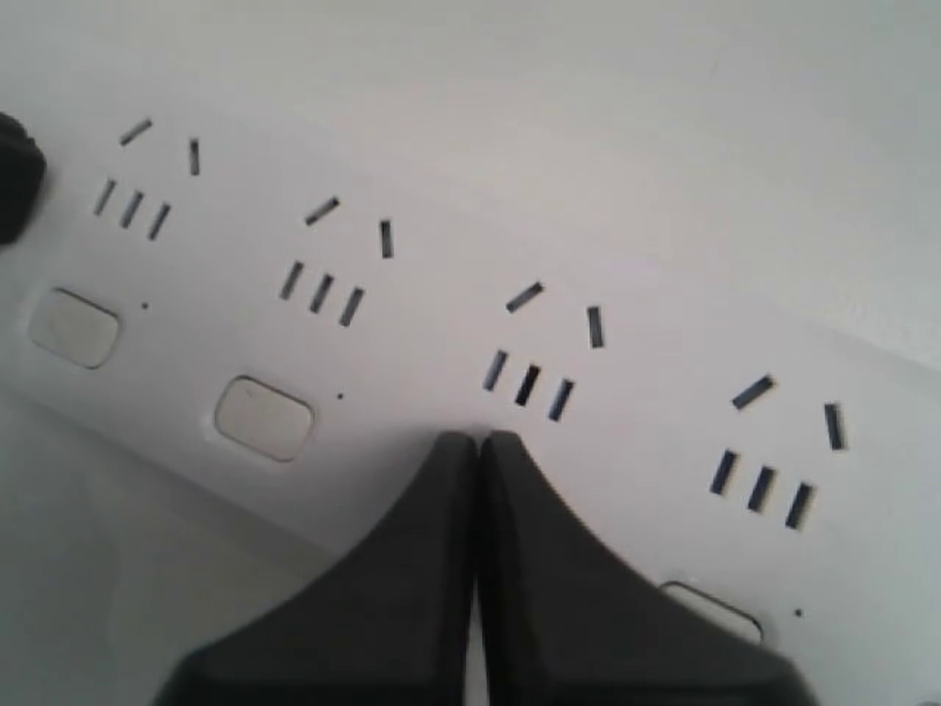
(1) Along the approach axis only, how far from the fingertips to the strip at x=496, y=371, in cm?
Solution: approximately 1.4 centimetres
